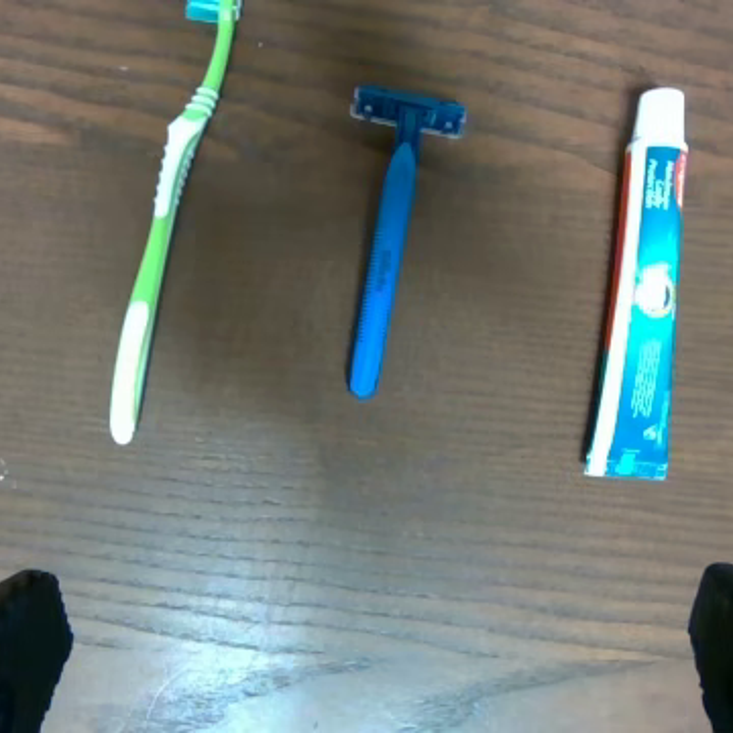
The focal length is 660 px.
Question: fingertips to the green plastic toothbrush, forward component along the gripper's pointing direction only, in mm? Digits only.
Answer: 176

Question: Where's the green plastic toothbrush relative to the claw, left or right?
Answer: left

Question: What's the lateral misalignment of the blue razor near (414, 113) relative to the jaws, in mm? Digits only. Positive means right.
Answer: 18

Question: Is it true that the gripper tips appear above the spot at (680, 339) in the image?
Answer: no

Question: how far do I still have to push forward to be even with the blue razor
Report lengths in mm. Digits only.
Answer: 184

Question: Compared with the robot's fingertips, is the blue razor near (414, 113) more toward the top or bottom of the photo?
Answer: top

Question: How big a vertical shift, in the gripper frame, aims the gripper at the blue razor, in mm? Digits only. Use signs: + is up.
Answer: 50

